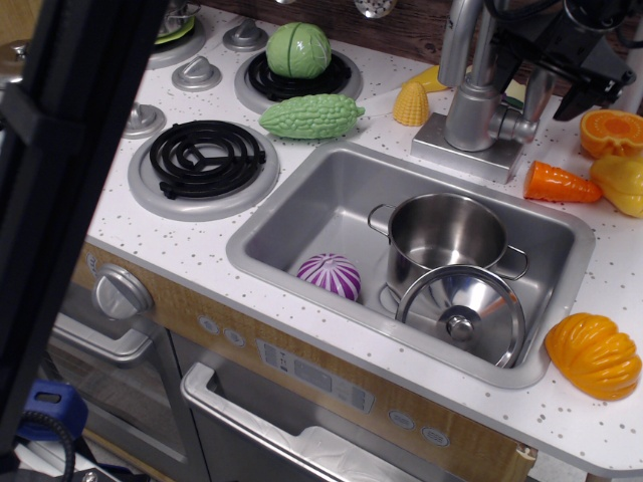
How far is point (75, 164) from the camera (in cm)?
16.0
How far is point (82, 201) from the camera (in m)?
0.167
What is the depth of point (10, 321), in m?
0.171
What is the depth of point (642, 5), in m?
0.381
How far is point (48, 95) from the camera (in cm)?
15.0
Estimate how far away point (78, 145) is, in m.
0.158
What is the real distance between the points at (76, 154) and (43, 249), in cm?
2.9
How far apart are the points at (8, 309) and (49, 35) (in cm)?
7.5
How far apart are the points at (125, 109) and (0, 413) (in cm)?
10.1
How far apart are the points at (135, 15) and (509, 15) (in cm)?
36.8
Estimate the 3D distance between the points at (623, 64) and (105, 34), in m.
0.402
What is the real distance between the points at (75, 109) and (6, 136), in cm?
2.5
